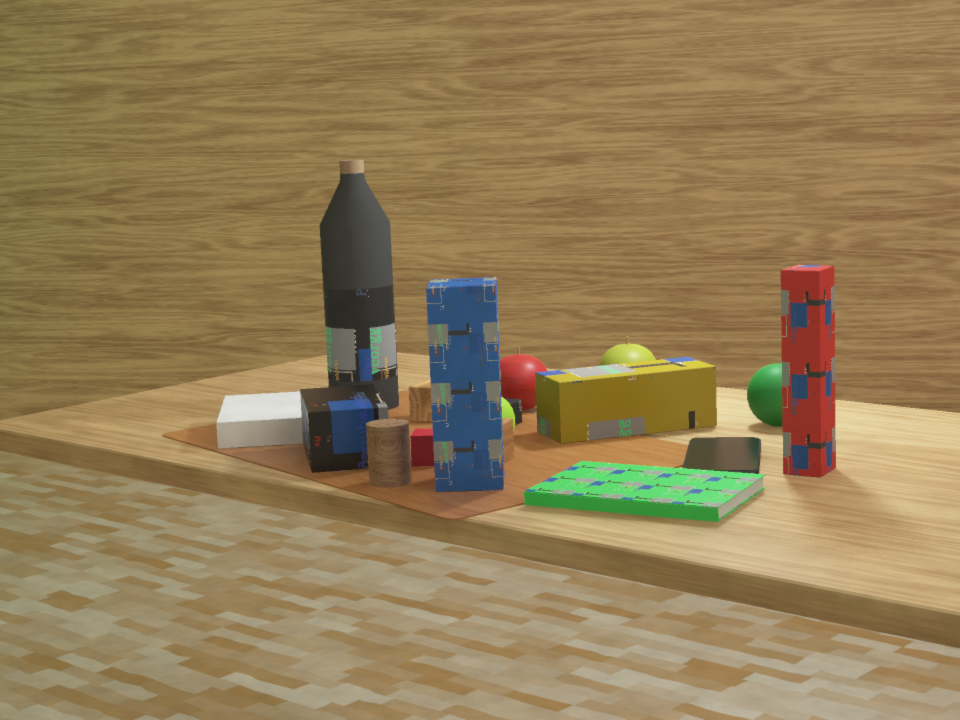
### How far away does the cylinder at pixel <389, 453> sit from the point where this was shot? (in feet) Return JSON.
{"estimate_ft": 6}

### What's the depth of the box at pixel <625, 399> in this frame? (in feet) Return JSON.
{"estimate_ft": 6}

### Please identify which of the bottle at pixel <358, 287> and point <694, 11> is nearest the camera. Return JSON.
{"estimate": "bottle at pixel <358, 287>"}

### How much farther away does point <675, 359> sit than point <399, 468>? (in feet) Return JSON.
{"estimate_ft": 1}

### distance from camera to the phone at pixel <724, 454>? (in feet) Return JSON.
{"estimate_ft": 6}

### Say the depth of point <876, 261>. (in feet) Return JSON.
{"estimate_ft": 16}

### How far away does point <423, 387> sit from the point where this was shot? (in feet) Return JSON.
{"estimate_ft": 7}

